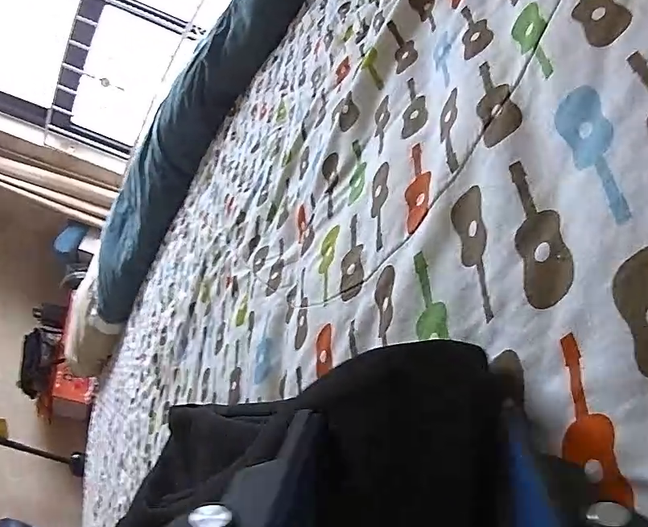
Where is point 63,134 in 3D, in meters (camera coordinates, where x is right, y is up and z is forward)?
(-1.311, 0.641, 2.149)

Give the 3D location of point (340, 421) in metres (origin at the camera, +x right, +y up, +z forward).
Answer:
(0.004, -0.039, 0.117)

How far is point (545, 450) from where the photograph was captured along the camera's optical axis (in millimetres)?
100

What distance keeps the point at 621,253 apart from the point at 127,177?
1165mm

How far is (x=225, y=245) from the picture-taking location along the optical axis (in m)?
0.490

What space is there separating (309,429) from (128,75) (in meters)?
2.170

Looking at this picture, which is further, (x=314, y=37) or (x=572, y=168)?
(x=314, y=37)

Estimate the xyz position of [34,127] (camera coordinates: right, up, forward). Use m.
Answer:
(-1.458, 0.679, 2.080)

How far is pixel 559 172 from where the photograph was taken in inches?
4.76

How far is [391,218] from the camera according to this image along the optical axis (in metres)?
0.204

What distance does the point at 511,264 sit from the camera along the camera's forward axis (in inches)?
5.08

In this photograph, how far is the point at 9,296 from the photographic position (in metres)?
2.266

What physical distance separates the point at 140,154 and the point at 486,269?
98.4cm

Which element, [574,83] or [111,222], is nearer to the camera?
[574,83]

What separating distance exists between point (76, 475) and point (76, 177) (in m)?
1.380

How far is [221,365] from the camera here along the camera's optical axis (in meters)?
0.369

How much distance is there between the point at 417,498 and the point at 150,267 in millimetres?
1022

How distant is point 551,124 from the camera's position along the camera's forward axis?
0.129 metres

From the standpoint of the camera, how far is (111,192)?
226.1cm

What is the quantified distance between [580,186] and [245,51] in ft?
2.247

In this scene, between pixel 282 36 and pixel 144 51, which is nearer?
pixel 282 36

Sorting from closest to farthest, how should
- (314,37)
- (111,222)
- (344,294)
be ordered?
1. (344,294)
2. (314,37)
3. (111,222)

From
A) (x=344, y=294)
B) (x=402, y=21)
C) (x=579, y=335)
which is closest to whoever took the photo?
(x=579, y=335)
